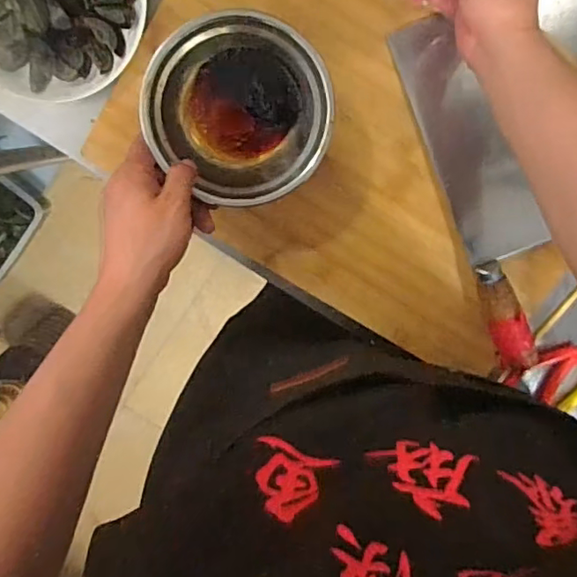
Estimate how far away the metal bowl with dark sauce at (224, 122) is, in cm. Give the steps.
Edges: (233, 12), (233, 209)
Physical size ≈ 16.2 cm
Apparent size = 209 − 12 = 197 px
Focal length ≈ 570 px
Depth = focal length × physical size ÷ apparent size = 570 × 16.2 ÷ 197 = 46.9 cm
